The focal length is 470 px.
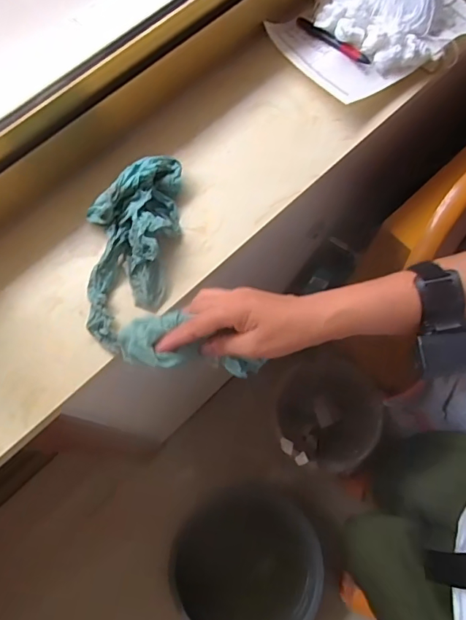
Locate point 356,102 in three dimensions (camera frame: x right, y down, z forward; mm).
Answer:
(164, -277, 622)

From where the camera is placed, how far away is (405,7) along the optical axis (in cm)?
64.2

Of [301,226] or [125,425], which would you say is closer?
[301,226]

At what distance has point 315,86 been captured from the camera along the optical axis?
634 millimetres

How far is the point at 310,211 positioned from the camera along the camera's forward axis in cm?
92.3

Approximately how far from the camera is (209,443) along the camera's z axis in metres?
1.39

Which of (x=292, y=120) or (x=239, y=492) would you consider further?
(x=239, y=492)

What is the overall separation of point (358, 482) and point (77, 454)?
2.657ft

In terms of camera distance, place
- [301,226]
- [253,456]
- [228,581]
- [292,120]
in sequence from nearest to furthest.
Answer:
[292,120]
[301,226]
[228,581]
[253,456]

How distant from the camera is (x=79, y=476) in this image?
52.75 inches

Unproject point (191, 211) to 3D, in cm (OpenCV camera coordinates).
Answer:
(-5.2, -12.4, 58.7)

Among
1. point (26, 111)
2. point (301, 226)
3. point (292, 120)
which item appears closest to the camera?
point (26, 111)

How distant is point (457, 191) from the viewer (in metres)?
0.66

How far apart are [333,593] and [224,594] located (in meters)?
0.29

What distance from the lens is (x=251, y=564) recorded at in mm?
1256

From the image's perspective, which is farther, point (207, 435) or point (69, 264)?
point (207, 435)

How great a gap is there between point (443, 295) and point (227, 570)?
1144 millimetres

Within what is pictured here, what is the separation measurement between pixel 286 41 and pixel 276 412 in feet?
3.30

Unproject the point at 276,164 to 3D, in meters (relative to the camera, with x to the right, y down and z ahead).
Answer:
(0.057, -0.192, 0.614)

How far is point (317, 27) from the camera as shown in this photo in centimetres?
67.2

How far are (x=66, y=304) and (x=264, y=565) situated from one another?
3.349 feet

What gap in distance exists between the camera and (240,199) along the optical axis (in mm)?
593

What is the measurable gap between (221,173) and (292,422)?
96.4 cm
